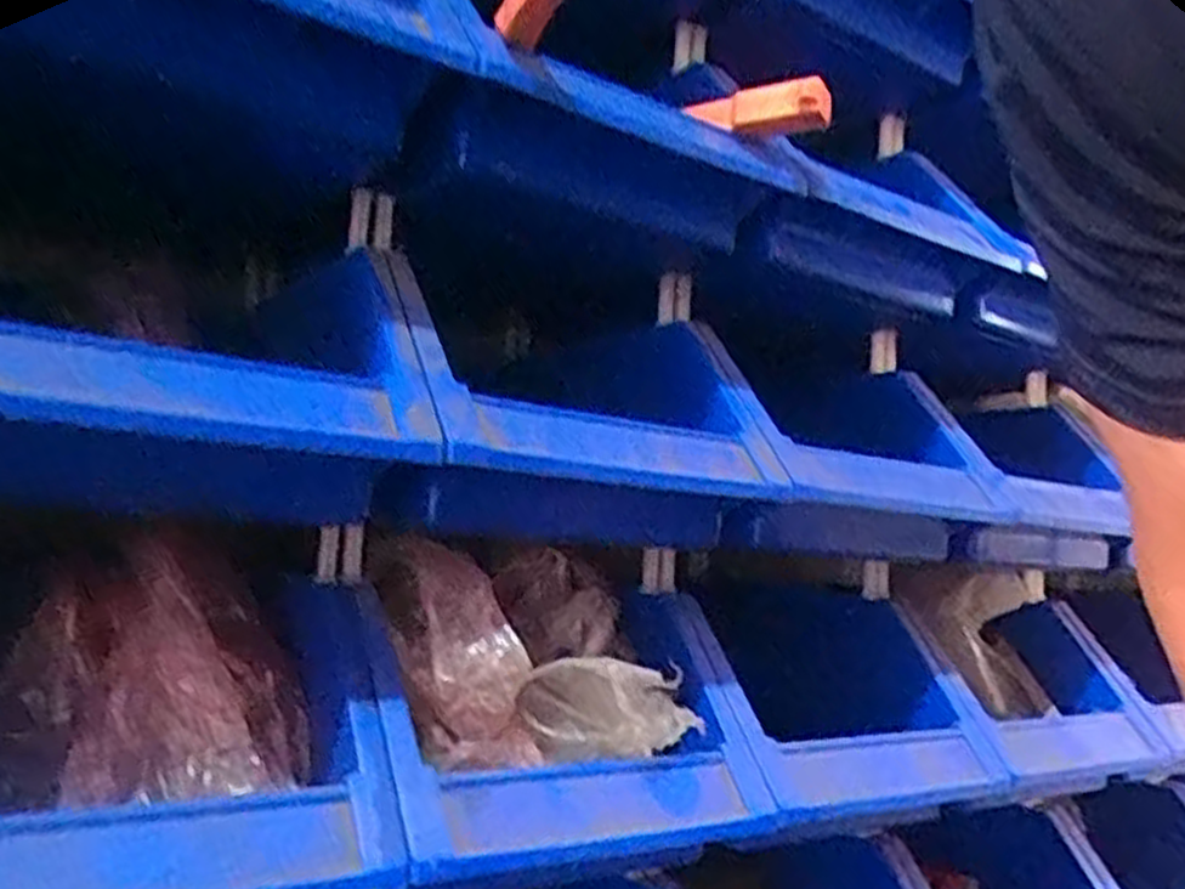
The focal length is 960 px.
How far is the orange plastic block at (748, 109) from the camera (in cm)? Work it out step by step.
Edge pixels: (683, 112), (827, 85)
Actual span ≈ 8.2 cm
Span in the image = √((827 - 683)² + (112 - 85)²) = 147 px
Distance from the camera = focal length · actual span / span in the image = 960 · 8.2 / 147 = 53.6 cm
